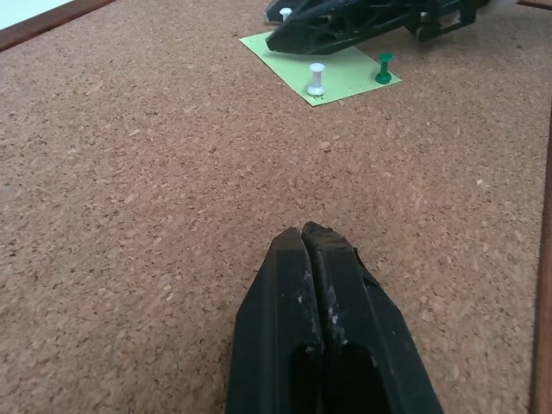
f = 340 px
camera to the spot at (x=234, y=124) distance pls
Answer:
The estimated depth of the spot at (x=234, y=124) from the camera is 14.2 cm.
camera to the spot at (x=147, y=118) distance pls
Answer:
The estimated depth of the spot at (x=147, y=118) from the camera is 14.4 cm.
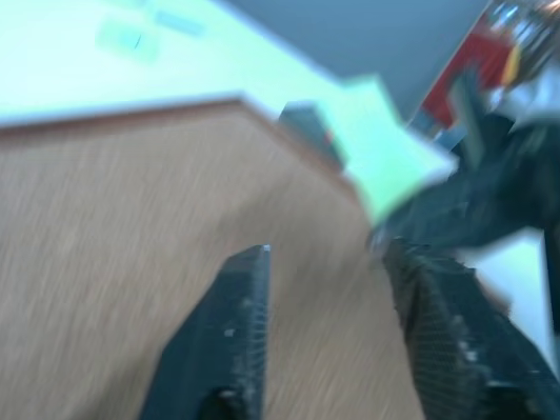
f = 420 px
camera to the spot at (x=166, y=222) distance pls
Answer:
The estimated depth of the spot at (x=166, y=222) from the camera is 22.5 cm.
camera to the spot at (x=50, y=245) distance pls
Answer:
The estimated depth of the spot at (x=50, y=245) from the camera is 18.2 cm.
